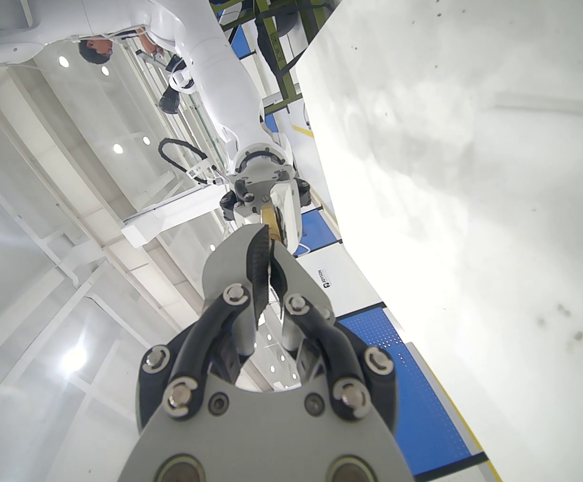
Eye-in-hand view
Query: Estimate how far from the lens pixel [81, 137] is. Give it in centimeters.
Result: 328.9 centimeters
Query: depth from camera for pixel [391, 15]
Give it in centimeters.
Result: 20.3 centimeters
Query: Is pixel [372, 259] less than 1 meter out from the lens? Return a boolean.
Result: True
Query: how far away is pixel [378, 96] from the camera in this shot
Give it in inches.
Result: 11.1 inches
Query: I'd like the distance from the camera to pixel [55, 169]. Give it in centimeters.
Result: 269.5 centimeters
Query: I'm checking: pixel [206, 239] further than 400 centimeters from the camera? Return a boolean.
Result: True
